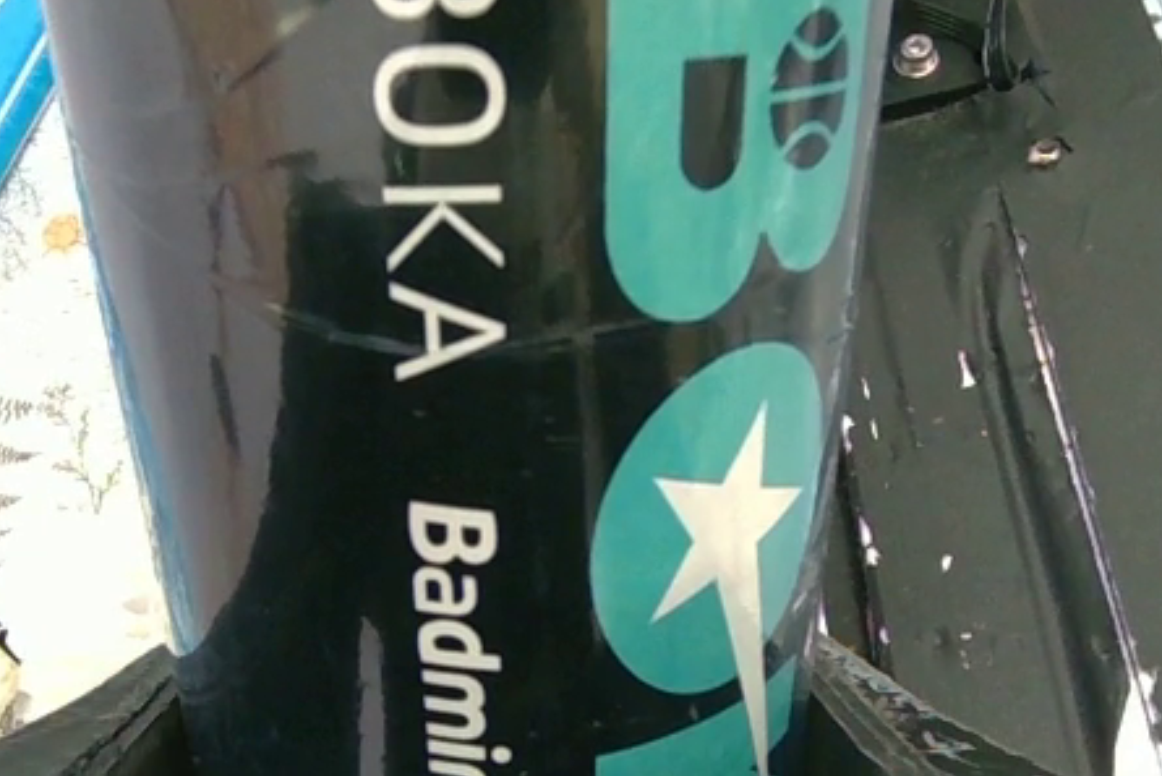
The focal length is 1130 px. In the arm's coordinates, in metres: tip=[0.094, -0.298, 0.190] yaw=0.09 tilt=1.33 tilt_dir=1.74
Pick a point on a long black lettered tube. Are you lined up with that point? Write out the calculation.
Long black lettered tube: pixel (489, 390)
Where the gripper would land if lowered vertically: (516, 647)
Error right in the picture ≈ 0.024 m, ignoring height (the point only appears left of the landing spot because of the viewpoint)
Error up in the picture ≈ -0.009 m, ignoring height (the point only appears above the landing spot because of the viewpoint)
Picture right, in the arm's axes = (cos(yaw), sin(yaw)) = (cos(0.09), sin(0.09)) = (0.996, 0.090)
Picture up, in the arm's axes = (-sin(yaw), cos(yaw)) = (-0.090, 0.996)
Move = error right × picture right + error up × picture up = 0.024 × (0.996, 0.090) + (-0.009) × (-0.090, 0.996) = (0.025, -0.007) m
Target = tip + move = (0.094, -0.298) + (0.025, -0.007) = (0.119, -0.305) m
Distance to move = √(0.025² + (-0.007)²) = 0.026 m
Lined up (within 0.02 m)? 0.026 ≥ 0.02, so no
